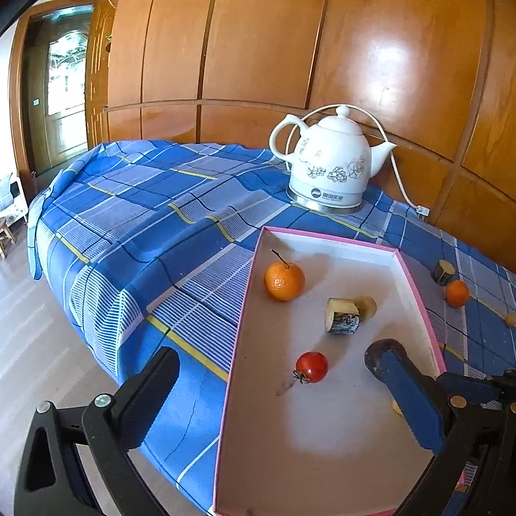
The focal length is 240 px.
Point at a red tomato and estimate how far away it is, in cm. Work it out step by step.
Position in the image: (312, 366)
Endpoints: (295, 367), (328, 367)
Size in the image = 328 - 295 = 33 px
Real size ≈ 2.6 cm
Depth = focal length · real size / size in the image = 240 · 2.6 / 33 = 18.9 cm
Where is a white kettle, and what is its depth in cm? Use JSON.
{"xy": [334, 162], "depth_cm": 36.4}
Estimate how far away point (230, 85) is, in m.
0.540
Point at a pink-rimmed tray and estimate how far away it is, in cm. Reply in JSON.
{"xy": [325, 448], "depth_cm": 14.8}
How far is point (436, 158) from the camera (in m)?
0.428
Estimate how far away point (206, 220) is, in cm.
31.5
